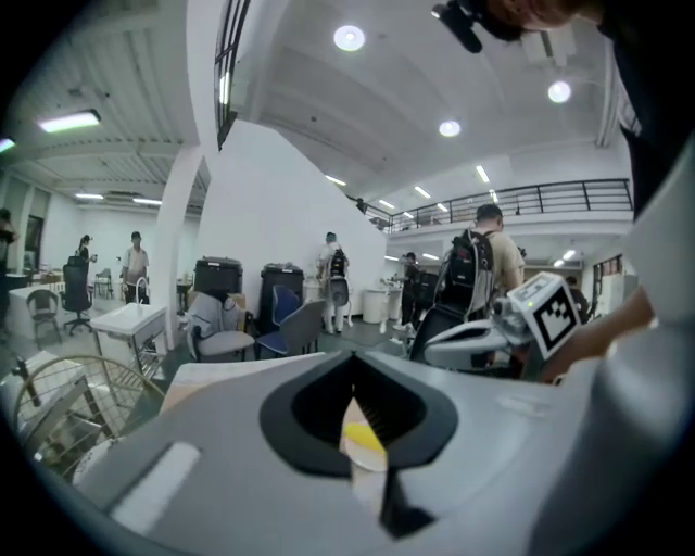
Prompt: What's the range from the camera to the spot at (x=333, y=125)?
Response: I'd say 4.84m.

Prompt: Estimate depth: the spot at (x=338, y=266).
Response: The spot at (x=338, y=266) sits about 2.82m away.

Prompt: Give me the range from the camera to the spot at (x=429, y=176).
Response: It's about 6.34m away.

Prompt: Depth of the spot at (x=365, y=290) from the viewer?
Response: It's roughly 3.72m from the lens.

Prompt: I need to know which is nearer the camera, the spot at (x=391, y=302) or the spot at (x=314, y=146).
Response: The spot at (x=391, y=302), I think.

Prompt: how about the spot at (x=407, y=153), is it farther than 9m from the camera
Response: no

